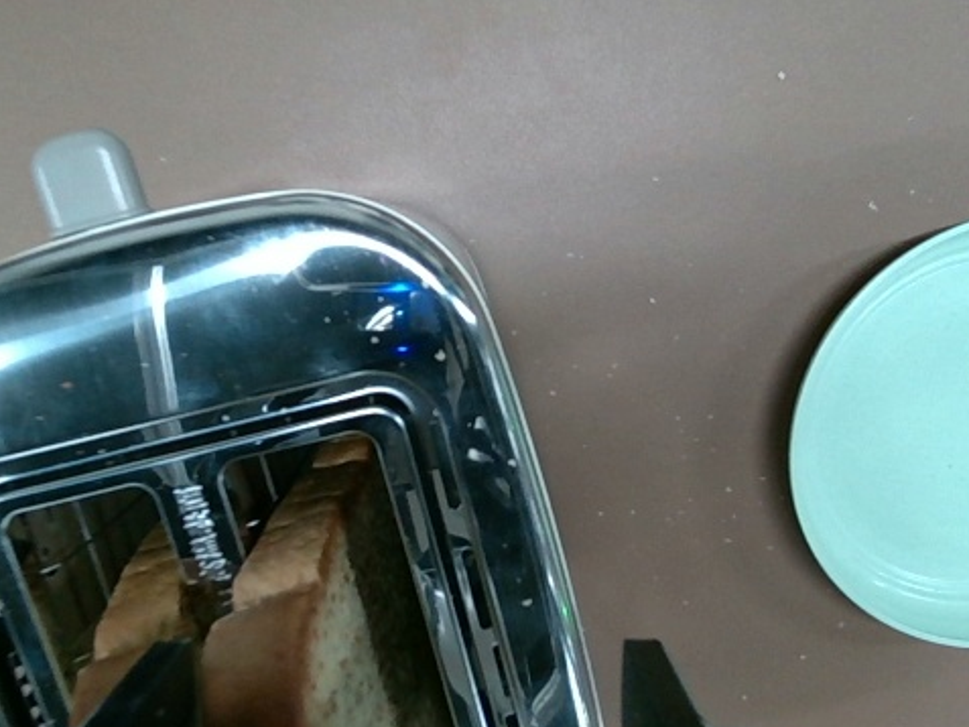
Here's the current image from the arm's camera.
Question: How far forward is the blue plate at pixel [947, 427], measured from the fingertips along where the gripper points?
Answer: 19.6 centimeters

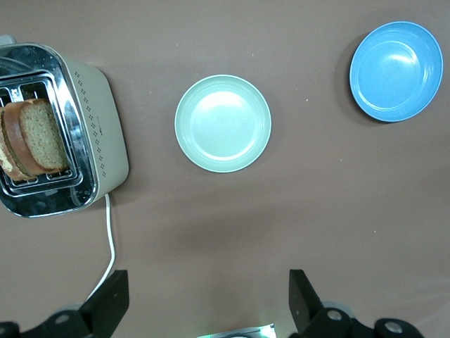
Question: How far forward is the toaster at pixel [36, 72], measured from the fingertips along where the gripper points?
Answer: 23.1 centimeters

